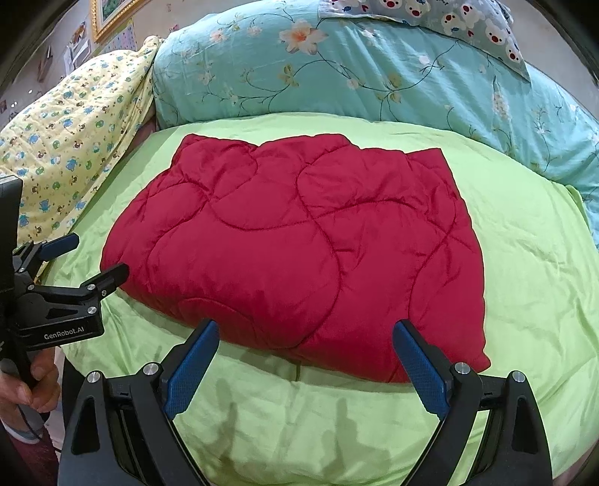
1. Work out how far pixel (x=419, y=251) is from the camera's viewpoint. Roughly is fine. Tell me briefly.
Estimated at 197 millimeters.
2. Work out how far pixel (x=432, y=104) is from the camera's viewpoint. Roughly is fine. Tell me briefly.
Estimated at 412 millimeters.
3. Work out how far pixel (x=157, y=366) is from the camera's viewpoint. Roughly is fine. Tell me briefly.
Estimated at 69 millimeters.
4. Work out how far pixel (x=251, y=84) is from the camera's viewpoint. Roughly is fine. Tell me briefly.
Estimated at 490 millimeters.
5. Work out how far pixel (x=410, y=393) is from the camera's viewpoint. Roughly is fine. Tell me briefly.
Estimated at 173 millimeters.
